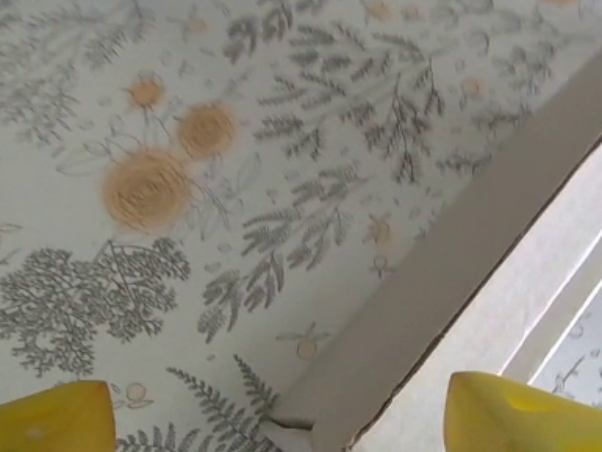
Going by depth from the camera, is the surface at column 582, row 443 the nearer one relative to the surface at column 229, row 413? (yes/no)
Yes
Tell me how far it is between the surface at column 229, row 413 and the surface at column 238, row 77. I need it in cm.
16.4
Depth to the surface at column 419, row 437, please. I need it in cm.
13.8
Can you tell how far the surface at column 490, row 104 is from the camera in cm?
31.6
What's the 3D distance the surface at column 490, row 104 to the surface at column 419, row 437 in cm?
22.1
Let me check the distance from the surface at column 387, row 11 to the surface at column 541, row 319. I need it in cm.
22.8
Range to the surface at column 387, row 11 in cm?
33.2
